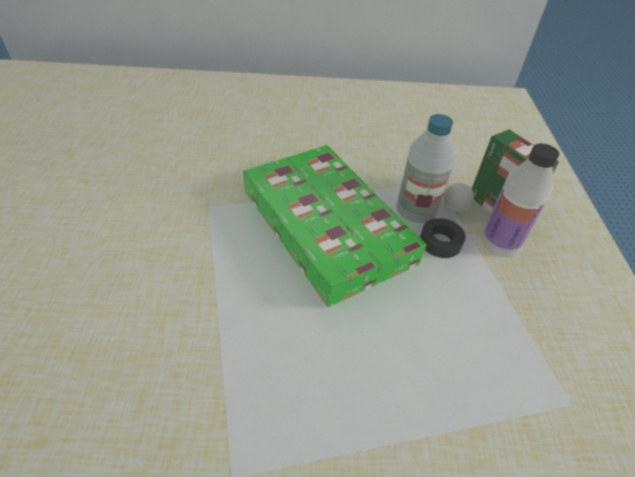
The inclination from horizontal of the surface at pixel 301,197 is 0 deg.
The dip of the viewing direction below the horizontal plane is 46 deg.
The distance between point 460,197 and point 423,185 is 7.3cm.
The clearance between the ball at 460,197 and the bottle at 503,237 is 3.7cm.
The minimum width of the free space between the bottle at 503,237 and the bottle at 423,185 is 6.8cm.
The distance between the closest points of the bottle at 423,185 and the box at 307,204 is 3.6cm.
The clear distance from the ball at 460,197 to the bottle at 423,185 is 0.6cm.
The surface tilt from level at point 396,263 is 89 deg.
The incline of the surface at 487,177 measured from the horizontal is 90 deg.
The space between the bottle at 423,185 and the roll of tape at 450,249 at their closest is 1.2cm.
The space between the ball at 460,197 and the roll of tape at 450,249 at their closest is 2.9cm.
